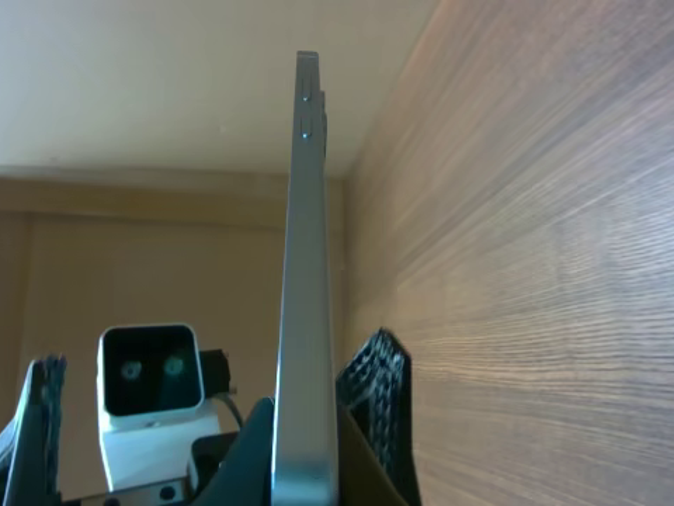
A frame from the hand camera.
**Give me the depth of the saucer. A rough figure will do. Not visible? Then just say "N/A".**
N/A

